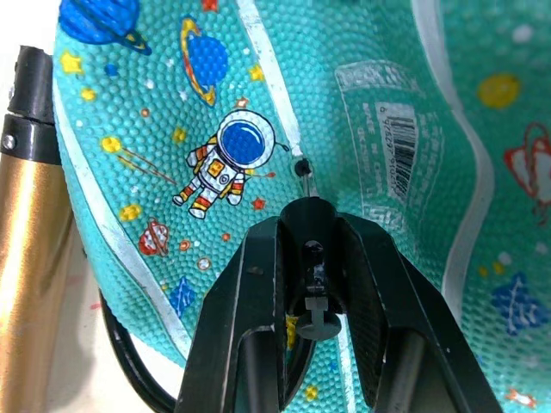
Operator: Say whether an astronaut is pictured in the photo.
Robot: yes
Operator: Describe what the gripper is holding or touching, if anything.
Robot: Its tip seems to be at the patterned teal material, but it's unclear whether it is gripping it.
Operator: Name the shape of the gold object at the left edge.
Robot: a cylinder
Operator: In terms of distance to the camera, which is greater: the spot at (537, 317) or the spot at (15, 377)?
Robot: the spot at (15, 377)
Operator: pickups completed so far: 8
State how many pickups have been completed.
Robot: 8 pickups
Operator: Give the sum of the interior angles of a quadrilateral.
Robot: 360 degrees
